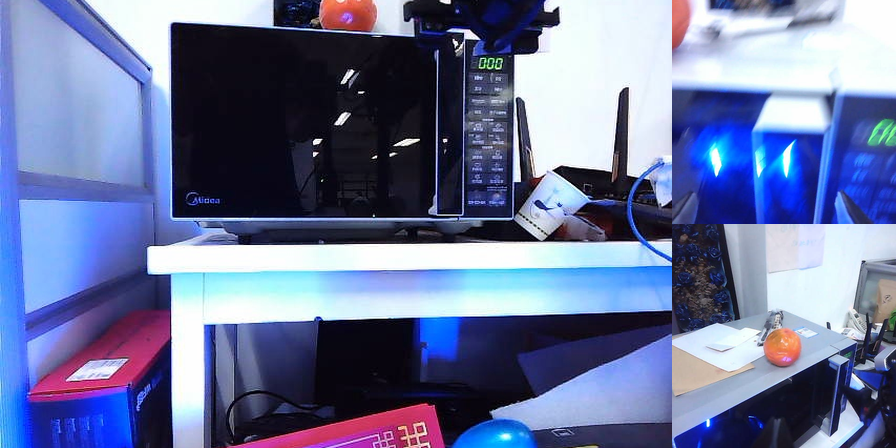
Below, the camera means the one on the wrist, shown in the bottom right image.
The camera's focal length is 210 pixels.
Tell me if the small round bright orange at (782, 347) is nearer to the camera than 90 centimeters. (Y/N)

Y

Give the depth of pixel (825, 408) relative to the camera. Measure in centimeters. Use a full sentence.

In this image, the depth of pixel (825, 408) is roughly 55.9 centimeters.

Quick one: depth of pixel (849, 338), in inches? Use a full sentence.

The estimated depth of pixel (849, 338) from the camera is 22.4 inches.

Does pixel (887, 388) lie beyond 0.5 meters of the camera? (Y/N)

N

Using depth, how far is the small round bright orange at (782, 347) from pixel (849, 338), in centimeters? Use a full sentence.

The straight-line distance between the small round bright orange at (782, 347) and pixel (849, 338) is 24.4 centimeters.

